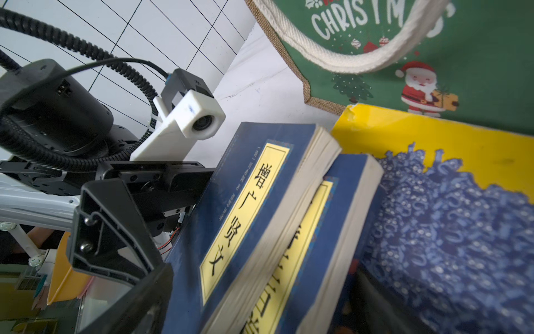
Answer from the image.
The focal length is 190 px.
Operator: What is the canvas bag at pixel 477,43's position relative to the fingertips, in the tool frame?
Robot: It's 12.4 cm right, 9.9 cm up and 6.4 cm forward.
